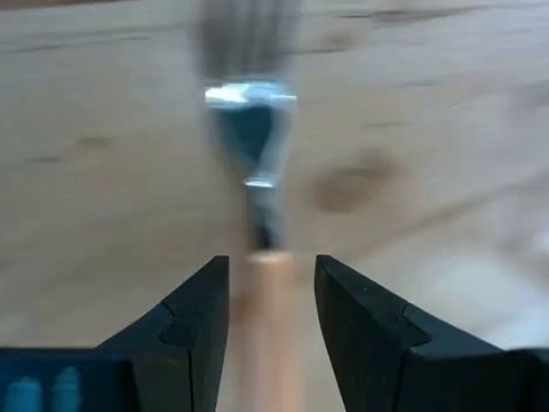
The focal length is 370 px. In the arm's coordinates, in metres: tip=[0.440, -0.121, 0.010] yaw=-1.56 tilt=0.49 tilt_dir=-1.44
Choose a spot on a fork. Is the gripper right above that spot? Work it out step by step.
Fork: at (244, 24)
Spot straight below the gripper: (245, 250)
Offset right in the image ≈ -0.001 m
Offset up in the image ≈ 0.070 m
Image right, in the arm's axes = (cos(yaw), sin(yaw)) = (cos(-1.56), sin(-1.56)) = (0.011, -1.000)
Image up, in the arm's axes = (-sin(yaw), cos(yaw)) = (1.000, 0.011)
Move = offset right × image right + offset up × image up = -0.001 × (0.011, -1.000) + 0.070 × (1.000, 0.011) = (0.070, 0.002) m
Goal = tip + move = (0.440, -0.121) + (0.070, 0.002) = (0.510, -0.119) m
Distance to move = √(0.070² + 0.002²) = 0.070 m
Lined up (within 0.02 m)? 0.070 ≥ 0.02, so no
